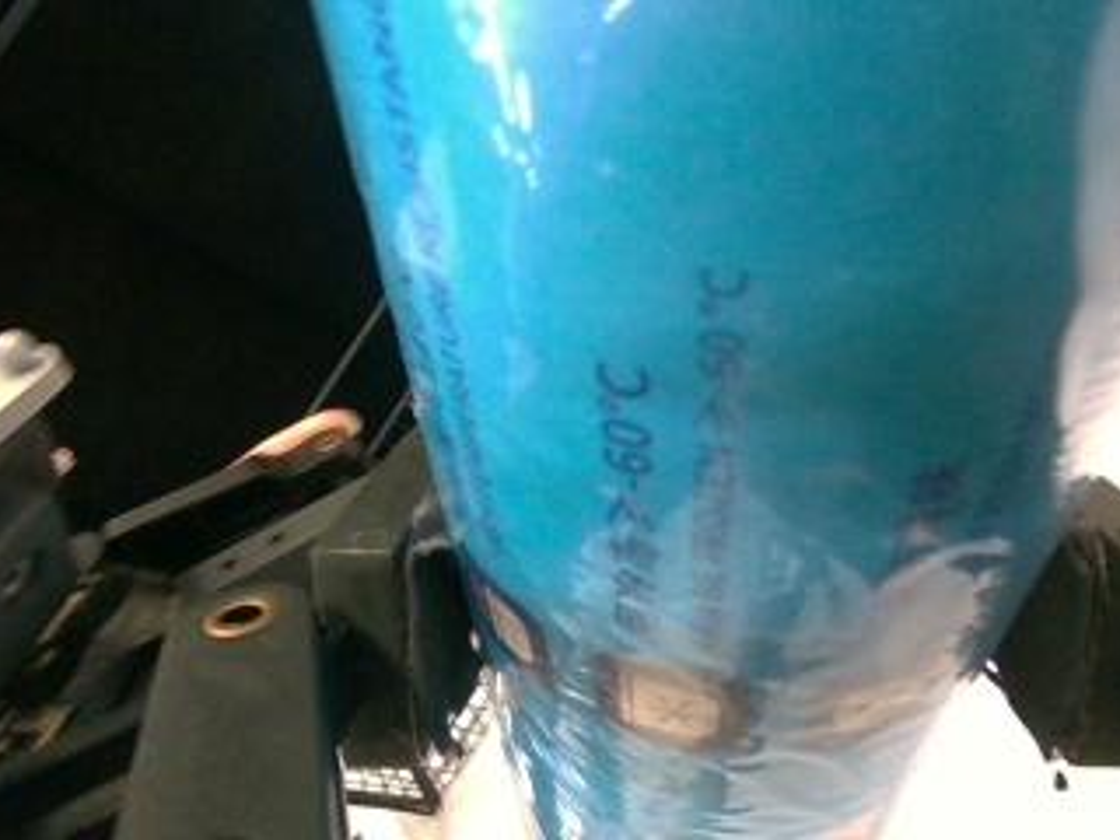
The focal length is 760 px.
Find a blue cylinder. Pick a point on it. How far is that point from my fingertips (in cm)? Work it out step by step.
Where the fingertips would meet: pixel (709, 463), depth ≈ 11.2 cm
Blue cylinder: pixel (719, 201), depth ≈ 4.2 cm
Forward = object depth - fingertip depth = 4.2 - 11.2 = -7.0 cm
Right of the fingertips ≈ -0.5 cm
Down from the fingertips ≈ -1.9 cm
Total distance = sqrt(forward^2 + right^2 + down^2) = sqrt((-7.0)^2 + (-0.5)^2 + (-1.9)^2) = 7.3 cm
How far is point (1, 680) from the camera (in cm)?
13.3
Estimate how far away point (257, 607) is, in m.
0.069
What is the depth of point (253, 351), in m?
1.162
